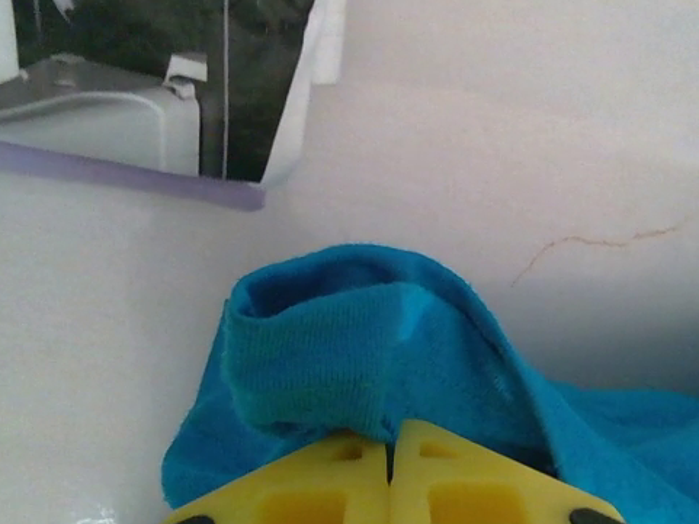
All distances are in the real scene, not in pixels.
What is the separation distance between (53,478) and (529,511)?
0.647ft

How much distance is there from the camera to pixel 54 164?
0.19 m

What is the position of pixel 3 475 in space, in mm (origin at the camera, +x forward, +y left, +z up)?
(206, 119, -74)

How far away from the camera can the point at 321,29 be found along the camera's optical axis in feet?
0.45

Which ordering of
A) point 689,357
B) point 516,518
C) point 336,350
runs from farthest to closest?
point 689,357 > point 336,350 > point 516,518

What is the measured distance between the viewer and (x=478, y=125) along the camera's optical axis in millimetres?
225

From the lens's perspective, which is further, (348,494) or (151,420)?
(151,420)

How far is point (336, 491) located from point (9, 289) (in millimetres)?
167

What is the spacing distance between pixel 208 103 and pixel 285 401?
0.08m

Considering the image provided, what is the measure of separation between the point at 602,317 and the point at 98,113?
0.725 feet

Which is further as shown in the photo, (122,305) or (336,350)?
(122,305)

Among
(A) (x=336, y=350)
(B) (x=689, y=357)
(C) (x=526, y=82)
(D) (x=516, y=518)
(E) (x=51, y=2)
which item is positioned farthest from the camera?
(B) (x=689, y=357)

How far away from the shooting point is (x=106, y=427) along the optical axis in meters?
0.21

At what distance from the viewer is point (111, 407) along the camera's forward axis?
0.21 metres

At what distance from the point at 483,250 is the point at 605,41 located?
0.10 meters

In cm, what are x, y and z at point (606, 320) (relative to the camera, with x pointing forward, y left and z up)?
(25.6, -11.8, -2.7)

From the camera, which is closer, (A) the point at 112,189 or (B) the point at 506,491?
(B) the point at 506,491

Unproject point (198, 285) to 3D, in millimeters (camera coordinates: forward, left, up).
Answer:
(210, 54, -8)

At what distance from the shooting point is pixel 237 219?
0.21m

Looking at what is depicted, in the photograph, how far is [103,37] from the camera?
0.12 m

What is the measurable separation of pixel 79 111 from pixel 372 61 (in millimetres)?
116

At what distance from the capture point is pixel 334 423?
82 millimetres

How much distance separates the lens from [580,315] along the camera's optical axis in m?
0.25
